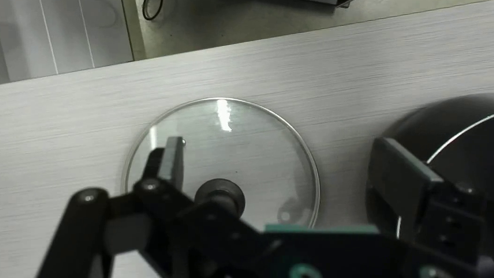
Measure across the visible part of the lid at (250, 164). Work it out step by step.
True size ≈ 23.1 cm
Opposite edges: (141, 134), (319, 184)
Size in the image = √((319 − 141)² + (184 − 134)²) = 185 px
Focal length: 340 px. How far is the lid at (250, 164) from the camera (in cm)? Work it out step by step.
Depth = focal length × true size ÷ size in the image = 340 × 23.1 ÷ 185 = 42.5 cm
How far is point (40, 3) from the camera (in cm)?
70.8
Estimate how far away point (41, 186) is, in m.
0.459
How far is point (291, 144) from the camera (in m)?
0.425
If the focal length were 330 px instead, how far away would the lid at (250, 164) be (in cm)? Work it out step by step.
Depth = focal length × true size ÷ size in the image = 330 × 23.1 ÷ 185 = 41.2 cm
